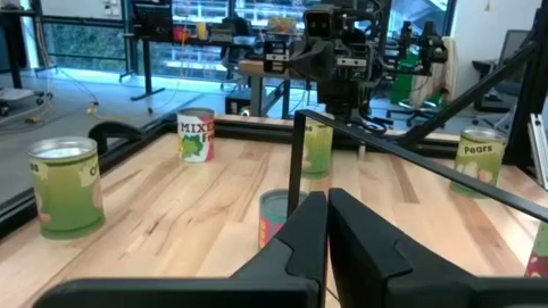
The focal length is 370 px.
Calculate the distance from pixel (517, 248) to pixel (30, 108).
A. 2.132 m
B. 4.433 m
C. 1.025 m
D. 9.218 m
B

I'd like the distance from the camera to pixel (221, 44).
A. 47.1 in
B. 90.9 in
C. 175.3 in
C

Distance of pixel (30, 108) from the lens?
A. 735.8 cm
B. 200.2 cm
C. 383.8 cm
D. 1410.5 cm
C

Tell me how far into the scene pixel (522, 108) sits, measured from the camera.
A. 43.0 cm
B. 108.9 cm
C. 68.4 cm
C

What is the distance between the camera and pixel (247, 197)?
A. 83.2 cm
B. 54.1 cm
B

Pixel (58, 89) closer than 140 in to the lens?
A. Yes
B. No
B

